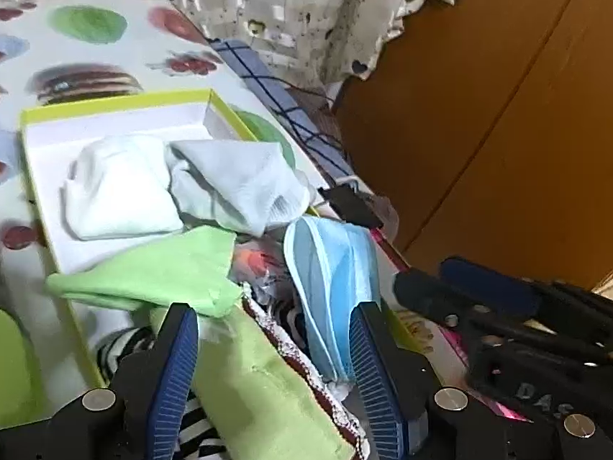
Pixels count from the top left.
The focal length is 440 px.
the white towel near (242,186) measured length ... 3.0 inches
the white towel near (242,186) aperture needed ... 2.0 inches
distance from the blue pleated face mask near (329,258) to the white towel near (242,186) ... 2.3 inches
